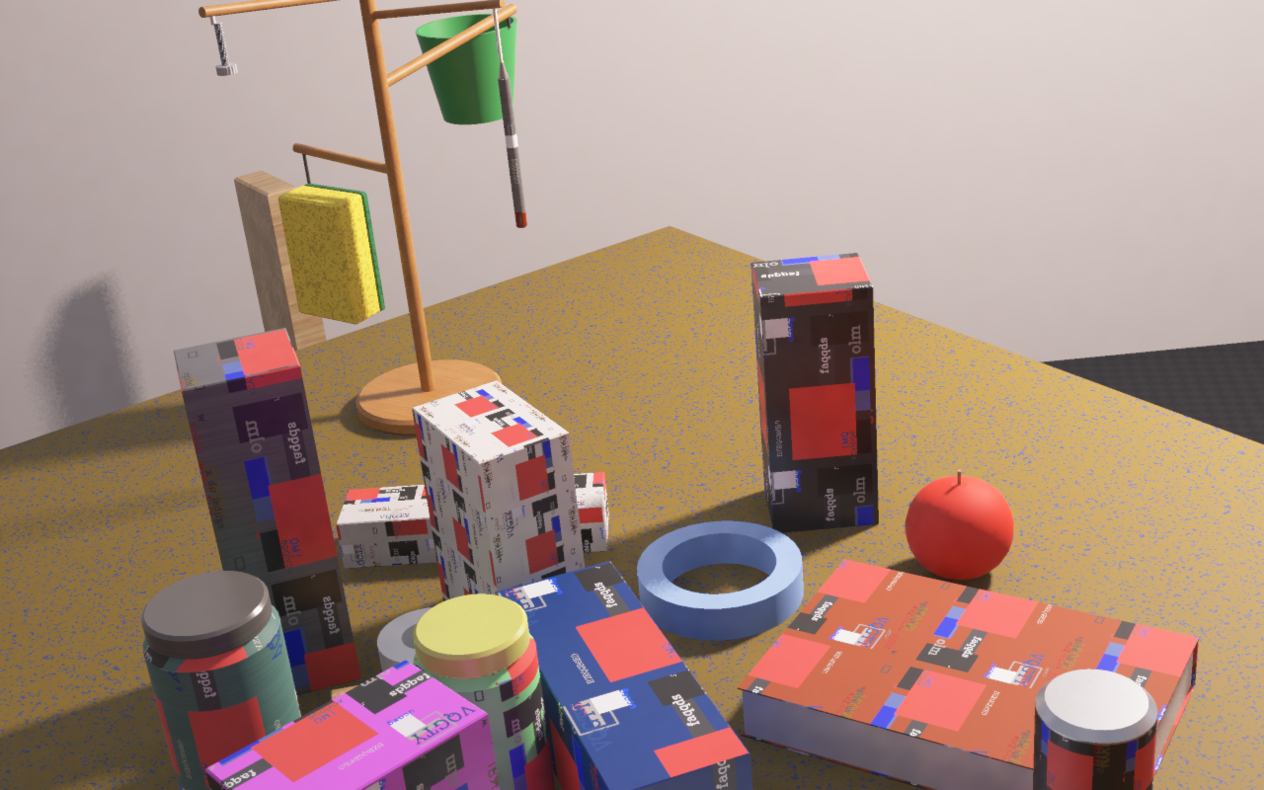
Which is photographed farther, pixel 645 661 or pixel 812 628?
pixel 812 628

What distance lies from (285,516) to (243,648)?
0.108m

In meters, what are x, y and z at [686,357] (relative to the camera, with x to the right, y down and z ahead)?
(0.049, -0.033, 1.417)

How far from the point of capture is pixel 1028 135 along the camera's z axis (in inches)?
126.49

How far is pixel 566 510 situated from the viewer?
3.254ft

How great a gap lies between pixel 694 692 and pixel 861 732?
102 mm

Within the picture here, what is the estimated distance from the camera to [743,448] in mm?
1252

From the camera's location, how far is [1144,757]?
707mm

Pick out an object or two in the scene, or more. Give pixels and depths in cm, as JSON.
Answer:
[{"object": "jar", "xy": [216, 669], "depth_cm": 86.0}, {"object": "bolt", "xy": [225, 63], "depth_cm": 111.6}]

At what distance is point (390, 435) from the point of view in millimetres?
1328

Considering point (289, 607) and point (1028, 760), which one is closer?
point (1028, 760)

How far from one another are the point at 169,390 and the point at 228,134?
581 mm

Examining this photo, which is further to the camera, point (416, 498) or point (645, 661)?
point (416, 498)

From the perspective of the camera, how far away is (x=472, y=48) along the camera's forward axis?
136.9 centimetres

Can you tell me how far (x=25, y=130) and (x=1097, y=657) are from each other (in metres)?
2.726

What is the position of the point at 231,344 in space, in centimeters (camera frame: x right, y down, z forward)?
(-24.0, -3.0, 95.9)

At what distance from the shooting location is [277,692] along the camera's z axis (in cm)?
89.2

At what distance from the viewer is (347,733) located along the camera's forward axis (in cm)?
69.3
